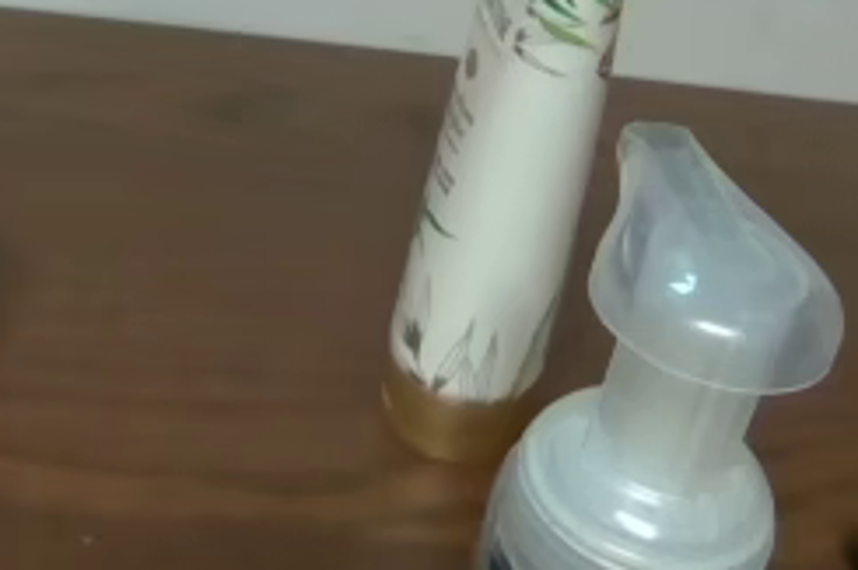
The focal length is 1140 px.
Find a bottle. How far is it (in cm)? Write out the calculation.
Pixel: (628, 512)
Endpoints: (507, 464), (771, 533)
Size in pixels = √((771 − 507)² + (533 − 464)²) = 273 px
Real size ≈ 4.1 cm
Depth = focal length × real size / size in pixels = 1140 × 4.1 / 273 = 17.1 cm
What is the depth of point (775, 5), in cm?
62.2
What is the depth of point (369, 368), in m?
0.388
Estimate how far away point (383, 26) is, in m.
0.619
